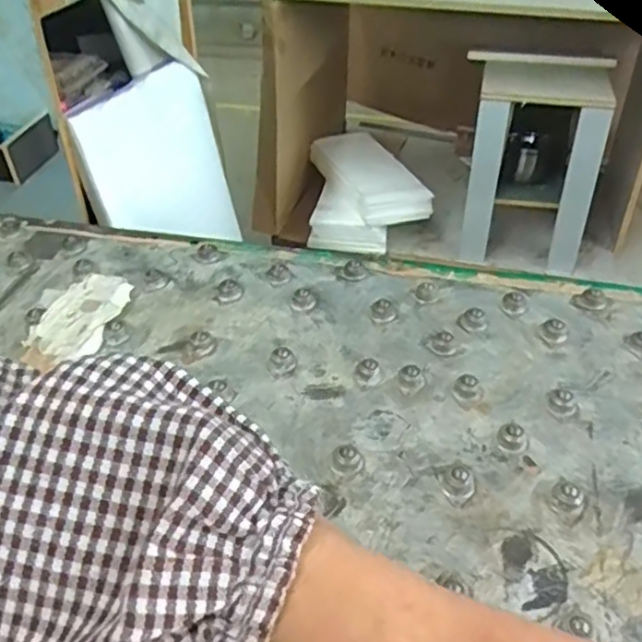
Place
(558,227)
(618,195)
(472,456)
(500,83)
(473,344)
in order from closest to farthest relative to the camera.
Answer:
(472,456) < (473,344) < (500,83) < (558,227) < (618,195)

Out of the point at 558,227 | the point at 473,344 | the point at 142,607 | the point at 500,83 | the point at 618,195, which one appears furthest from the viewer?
the point at 618,195

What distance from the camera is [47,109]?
1.109 m

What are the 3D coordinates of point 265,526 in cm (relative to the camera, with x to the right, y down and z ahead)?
(-1.4, 5.0, 16.5)

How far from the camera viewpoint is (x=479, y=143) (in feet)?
5.641

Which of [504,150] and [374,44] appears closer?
[504,150]

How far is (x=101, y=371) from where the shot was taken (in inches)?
7.14

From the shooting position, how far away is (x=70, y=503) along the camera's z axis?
0.163 metres

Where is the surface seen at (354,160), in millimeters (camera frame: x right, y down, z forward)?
(100, -478, 1995)

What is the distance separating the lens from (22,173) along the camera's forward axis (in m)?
1.126

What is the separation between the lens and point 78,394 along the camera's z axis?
0.565 feet

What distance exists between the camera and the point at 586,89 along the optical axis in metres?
1.670

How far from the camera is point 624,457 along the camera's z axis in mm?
636

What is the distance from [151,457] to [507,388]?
0.596 meters

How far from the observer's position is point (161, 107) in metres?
1.292

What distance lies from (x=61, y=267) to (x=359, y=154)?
1.271 m

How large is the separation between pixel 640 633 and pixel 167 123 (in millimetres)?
1157

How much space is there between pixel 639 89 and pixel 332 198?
939mm

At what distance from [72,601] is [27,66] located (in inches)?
42.31

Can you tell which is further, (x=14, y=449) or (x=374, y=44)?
(x=374, y=44)

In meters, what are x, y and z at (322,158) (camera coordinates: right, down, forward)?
(0.004, -0.508, 2.097)

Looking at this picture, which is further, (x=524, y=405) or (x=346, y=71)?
(x=346, y=71)

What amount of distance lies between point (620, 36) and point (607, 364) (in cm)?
156.5
